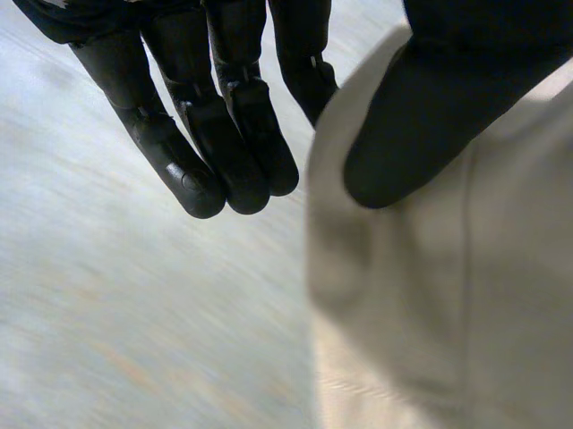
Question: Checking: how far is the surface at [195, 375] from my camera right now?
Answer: Maybe 0.491 meters.

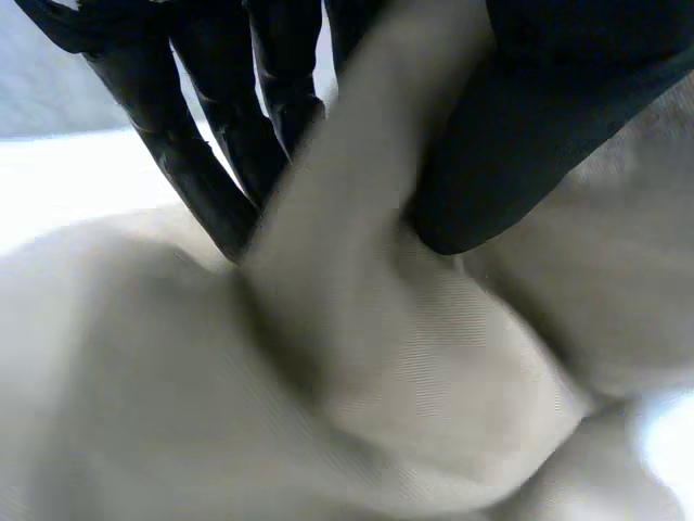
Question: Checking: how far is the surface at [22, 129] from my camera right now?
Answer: Maybe 0.532 meters.

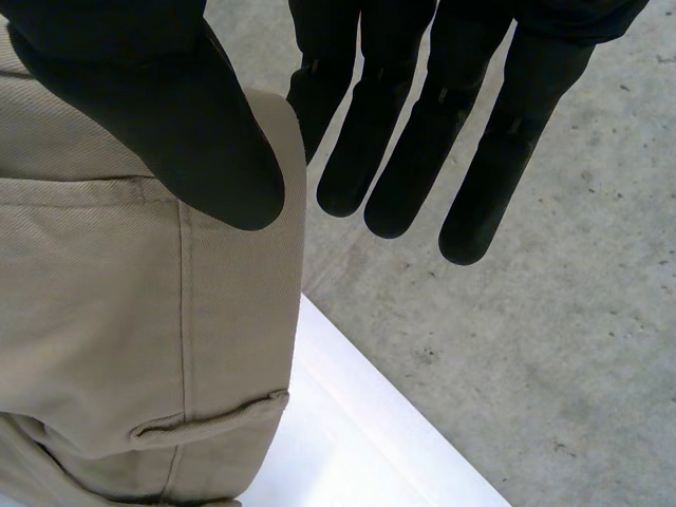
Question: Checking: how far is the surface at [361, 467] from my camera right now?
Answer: Maybe 0.466 meters.

